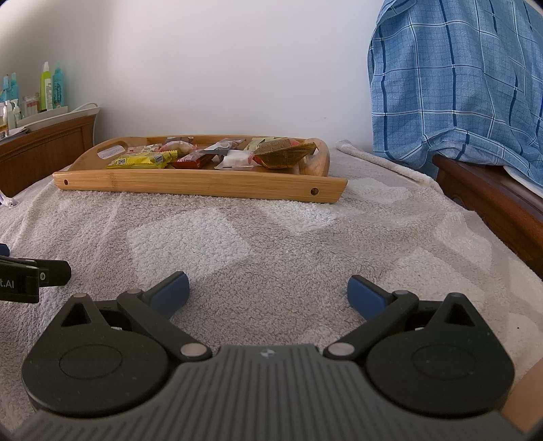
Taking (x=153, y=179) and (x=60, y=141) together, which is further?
(x=60, y=141)

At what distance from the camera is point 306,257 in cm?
17.8

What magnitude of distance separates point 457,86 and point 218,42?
1.977 feet

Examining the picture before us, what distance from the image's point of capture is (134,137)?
0.439 metres

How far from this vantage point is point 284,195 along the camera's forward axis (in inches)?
9.83

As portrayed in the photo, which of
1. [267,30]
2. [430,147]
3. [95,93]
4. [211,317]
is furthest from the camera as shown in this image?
[95,93]

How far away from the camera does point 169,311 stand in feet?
0.342

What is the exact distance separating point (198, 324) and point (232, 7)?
28.60 inches

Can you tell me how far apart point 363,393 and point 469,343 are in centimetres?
3.5

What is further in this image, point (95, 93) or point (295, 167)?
point (95, 93)

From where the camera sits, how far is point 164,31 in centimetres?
53.8

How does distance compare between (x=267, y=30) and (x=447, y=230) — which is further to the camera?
(x=267, y=30)

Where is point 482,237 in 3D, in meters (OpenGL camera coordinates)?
(0.256, -0.026, -0.223)

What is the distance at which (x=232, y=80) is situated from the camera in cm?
60.5

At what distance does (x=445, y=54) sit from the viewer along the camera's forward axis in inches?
14.78

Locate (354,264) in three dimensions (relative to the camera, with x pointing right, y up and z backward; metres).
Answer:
(0.062, -0.035, -0.173)

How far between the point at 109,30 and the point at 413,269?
0.954 meters

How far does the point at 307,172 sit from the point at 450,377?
0.269 m

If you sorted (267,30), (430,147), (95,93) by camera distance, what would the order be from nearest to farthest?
(430,147), (267,30), (95,93)

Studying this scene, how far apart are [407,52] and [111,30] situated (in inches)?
33.31

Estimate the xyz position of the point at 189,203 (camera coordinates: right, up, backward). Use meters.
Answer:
(-0.079, 0.012, -0.244)

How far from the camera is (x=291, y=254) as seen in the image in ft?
0.596

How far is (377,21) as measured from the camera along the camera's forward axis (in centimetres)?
42.9
